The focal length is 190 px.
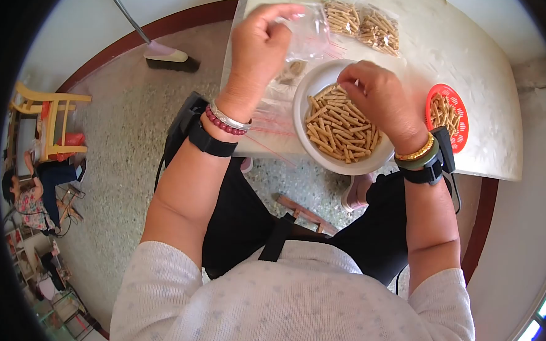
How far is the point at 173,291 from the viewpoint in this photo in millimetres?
139

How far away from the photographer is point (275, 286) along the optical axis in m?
0.20

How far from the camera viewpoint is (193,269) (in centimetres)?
19.3

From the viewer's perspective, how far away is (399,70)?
12.62 inches

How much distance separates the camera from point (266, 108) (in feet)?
1.14

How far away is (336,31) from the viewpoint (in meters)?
0.31

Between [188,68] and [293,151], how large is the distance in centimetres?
76.0

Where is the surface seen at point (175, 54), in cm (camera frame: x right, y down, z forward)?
(-44.7, -52.4, 65.8)

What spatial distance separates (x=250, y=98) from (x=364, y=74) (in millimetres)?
142

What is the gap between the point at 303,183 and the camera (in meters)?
0.80

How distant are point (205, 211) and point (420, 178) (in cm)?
30.6

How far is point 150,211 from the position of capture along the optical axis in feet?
0.76

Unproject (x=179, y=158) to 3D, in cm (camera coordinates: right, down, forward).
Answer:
(-12.3, -1.7, 22.7)

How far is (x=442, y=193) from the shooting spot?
18.4 centimetres

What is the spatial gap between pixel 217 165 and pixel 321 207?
652 mm

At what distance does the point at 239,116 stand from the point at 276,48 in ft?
0.28

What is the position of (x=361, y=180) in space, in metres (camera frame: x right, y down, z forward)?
(0.347, 0.035, 0.686)

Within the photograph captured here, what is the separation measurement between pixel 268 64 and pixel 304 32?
3.91 inches
